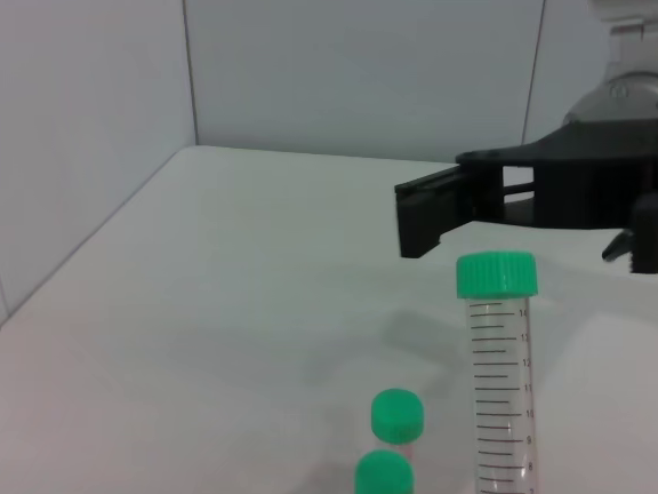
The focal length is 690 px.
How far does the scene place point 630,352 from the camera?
49.4cm

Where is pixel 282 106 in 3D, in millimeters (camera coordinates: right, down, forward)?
(-52, -159, 791)

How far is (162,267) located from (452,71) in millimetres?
378

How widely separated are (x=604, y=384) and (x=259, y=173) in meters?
0.421

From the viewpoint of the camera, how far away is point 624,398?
1.486ft

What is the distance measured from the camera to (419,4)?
71.5cm

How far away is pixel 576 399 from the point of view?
1.480 feet

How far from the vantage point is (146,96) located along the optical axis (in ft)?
2.261

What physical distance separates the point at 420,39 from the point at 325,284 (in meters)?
0.317

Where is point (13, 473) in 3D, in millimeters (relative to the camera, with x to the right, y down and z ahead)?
(-174, 125, 389)

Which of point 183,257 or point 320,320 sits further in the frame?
point 183,257

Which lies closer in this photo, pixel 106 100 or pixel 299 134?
pixel 106 100

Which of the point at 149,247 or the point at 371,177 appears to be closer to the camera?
the point at 149,247

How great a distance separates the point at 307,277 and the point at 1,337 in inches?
8.98

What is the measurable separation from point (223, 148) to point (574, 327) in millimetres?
454

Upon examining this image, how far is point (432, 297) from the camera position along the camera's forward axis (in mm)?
549

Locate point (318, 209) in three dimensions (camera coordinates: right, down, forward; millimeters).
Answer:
(-11, -36, 677)

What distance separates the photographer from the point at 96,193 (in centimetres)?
61.9

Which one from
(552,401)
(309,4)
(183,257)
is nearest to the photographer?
(552,401)

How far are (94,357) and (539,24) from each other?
53.3cm

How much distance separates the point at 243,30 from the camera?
2.469 feet

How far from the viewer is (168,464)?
397 mm

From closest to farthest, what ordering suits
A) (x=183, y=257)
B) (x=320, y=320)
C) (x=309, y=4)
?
(x=320, y=320) → (x=183, y=257) → (x=309, y=4)
